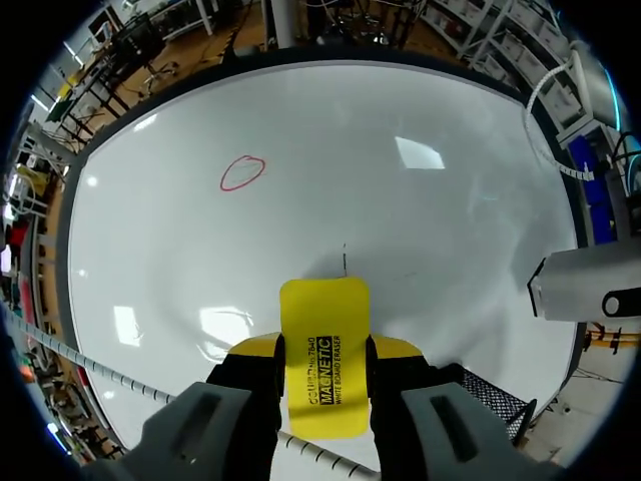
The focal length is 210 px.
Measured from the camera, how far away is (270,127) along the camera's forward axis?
17.0cm

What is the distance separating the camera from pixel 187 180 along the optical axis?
16.2 centimetres

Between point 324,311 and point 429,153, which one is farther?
point 429,153

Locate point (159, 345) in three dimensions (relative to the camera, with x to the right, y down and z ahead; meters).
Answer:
(-0.159, 0.096, 0.139)

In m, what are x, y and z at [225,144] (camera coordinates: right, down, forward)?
(-0.094, -0.095, 0.167)

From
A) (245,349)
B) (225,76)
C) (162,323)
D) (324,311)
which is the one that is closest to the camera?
(245,349)

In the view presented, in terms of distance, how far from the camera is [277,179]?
162 mm

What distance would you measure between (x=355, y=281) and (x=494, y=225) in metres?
0.169

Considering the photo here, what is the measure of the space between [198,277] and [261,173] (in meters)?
0.100

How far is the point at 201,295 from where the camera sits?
14.8cm

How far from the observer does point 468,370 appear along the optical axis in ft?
0.435

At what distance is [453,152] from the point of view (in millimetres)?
172

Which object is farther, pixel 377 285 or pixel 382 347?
pixel 377 285

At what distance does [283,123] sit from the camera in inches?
6.73

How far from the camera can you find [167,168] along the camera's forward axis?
6.45 inches

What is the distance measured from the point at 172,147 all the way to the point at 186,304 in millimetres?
165

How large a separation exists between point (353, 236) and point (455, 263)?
0.093 m

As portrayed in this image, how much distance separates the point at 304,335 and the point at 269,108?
0.660ft

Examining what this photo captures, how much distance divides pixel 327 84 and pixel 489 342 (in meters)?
0.315

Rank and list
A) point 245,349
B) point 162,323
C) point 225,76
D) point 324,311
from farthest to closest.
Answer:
point 225,76, point 162,323, point 324,311, point 245,349

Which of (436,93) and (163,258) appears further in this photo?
(436,93)

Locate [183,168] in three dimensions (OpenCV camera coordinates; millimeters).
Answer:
(-139, -75, 164)

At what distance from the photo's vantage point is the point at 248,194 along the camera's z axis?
160 mm
